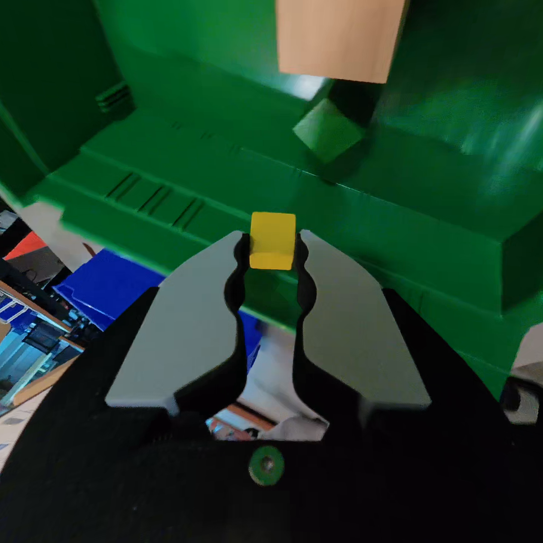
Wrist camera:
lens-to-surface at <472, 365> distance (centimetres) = 14.9
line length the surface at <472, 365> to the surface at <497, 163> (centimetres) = 9.9
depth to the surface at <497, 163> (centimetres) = 14.4
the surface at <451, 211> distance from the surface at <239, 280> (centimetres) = 14.3
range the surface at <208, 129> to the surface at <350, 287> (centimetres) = 16.3
